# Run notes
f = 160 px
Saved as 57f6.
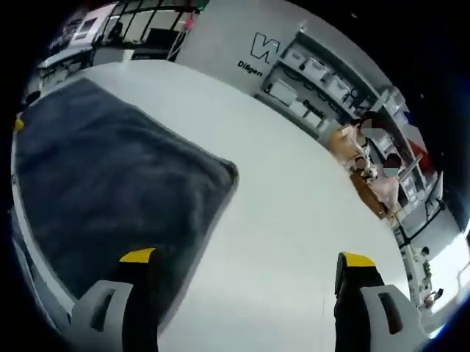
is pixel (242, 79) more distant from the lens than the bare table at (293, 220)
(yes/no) Yes
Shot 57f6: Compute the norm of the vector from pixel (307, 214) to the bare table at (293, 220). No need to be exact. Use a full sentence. A string stretched from pixel (307, 214) to the bare table at (293, 220) would measure 6 cm.
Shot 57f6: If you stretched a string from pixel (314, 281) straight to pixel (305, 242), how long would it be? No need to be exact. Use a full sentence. distance from pixel (314, 281) to pixel (305, 242) is roughly 8 cm
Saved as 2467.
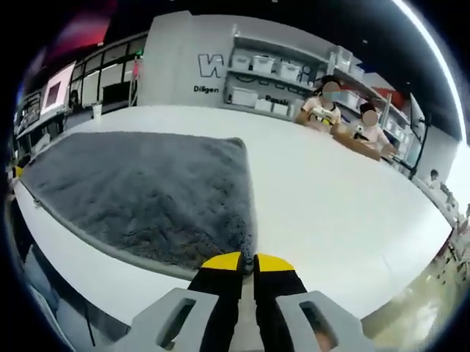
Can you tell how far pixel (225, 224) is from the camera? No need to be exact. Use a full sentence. Along the camera's viewing axis, pixel (225, 224) is 14 cm out.
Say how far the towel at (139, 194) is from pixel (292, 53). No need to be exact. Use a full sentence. Between the towel at (139, 194) and pixel (292, 53), the distance is 282 cm.
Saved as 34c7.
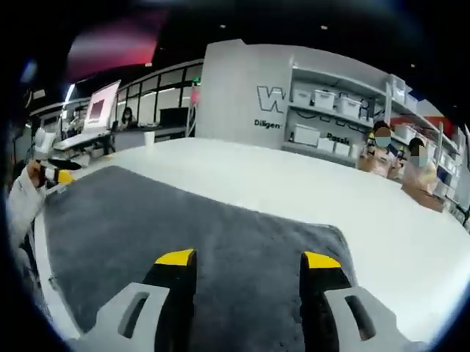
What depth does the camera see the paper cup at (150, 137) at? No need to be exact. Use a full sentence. Measured from the camera, the paper cup at (150, 137) is 78 cm away.
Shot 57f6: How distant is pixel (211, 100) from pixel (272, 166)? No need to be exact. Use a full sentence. The real-world distance between pixel (272, 166) and pixel (211, 100) is approximately 36 cm.
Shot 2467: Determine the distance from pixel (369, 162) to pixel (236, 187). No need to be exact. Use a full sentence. Measured point to point, pixel (369, 162) and pixel (236, 187) are 80 cm apart.
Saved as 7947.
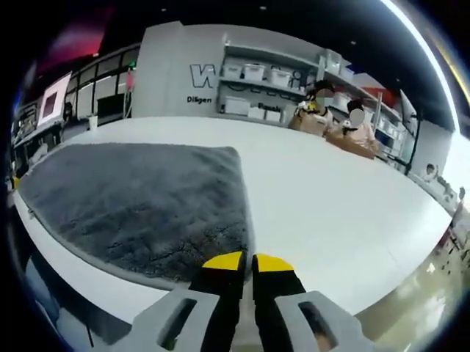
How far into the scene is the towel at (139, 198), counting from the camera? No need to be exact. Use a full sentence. The image puts the towel at (139, 198) at a depth of 16 cm.
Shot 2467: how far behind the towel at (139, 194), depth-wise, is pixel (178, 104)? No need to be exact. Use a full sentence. Compared with the towel at (139, 194), pixel (178, 104) is farther from the lens by 231 cm.
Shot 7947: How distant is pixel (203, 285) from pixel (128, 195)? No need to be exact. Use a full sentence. Measured point to point, pixel (128, 195) and pixel (203, 285) are 16 cm apart.
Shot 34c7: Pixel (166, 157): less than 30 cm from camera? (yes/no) No
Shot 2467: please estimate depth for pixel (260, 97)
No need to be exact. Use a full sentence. The distance from the camera to pixel (260, 97) is 248 cm.
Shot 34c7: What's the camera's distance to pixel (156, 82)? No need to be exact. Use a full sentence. The distance between the lens and pixel (156, 82) is 350 cm.
